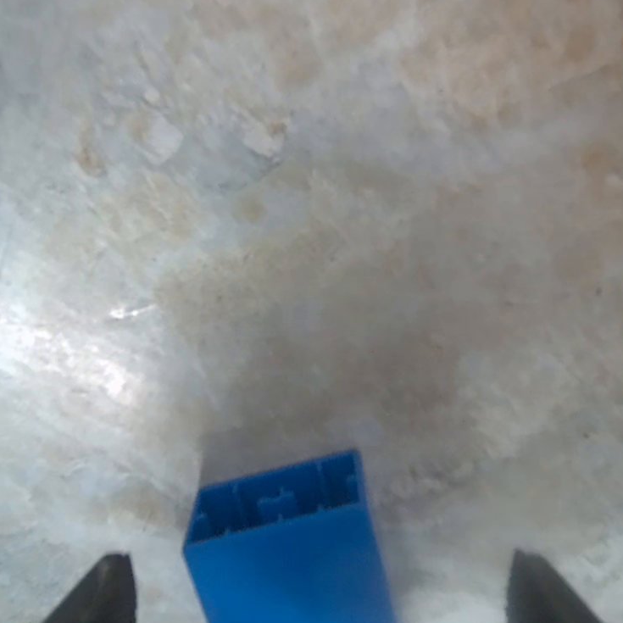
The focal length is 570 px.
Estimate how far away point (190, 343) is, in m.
0.101
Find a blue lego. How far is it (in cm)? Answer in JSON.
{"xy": [281, 553], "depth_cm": 9.4}
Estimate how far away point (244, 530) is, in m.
0.094
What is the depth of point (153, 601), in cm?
11.5
